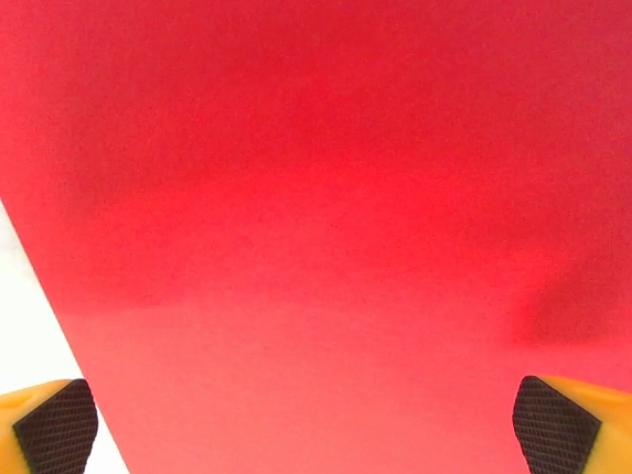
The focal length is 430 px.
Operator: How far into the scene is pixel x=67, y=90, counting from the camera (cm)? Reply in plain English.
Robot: The distance between the lens and pixel x=67, y=90 is 8.5 cm.
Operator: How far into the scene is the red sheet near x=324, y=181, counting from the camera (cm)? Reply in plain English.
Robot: The distance between the lens and the red sheet near x=324, y=181 is 9.0 cm.
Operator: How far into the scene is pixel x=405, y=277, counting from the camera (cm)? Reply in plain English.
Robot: The distance between the lens and pixel x=405, y=277 is 9.9 cm.
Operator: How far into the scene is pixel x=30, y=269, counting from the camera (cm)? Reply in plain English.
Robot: The distance between the lens and pixel x=30, y=269 is 10.6 cm.
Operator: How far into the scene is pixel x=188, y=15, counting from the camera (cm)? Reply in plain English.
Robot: The distance between the lens and pixel x=188, y=15 is 7.8 cm.
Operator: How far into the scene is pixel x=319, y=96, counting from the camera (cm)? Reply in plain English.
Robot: The distance between the lens and pixel x=319, y=96 is 8.3 cm.
